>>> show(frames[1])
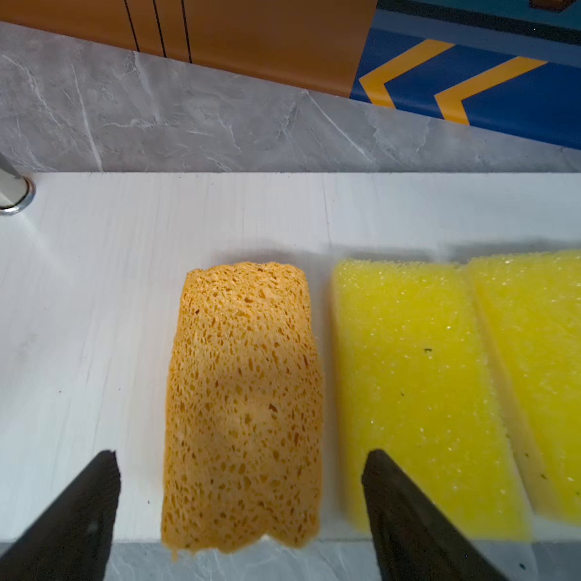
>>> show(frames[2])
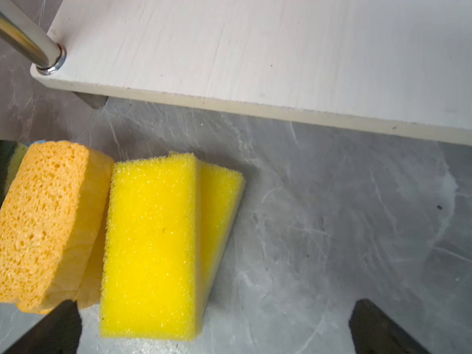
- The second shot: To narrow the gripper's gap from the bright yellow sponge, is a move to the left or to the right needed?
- Left
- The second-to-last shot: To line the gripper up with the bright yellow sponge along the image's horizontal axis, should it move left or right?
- Right
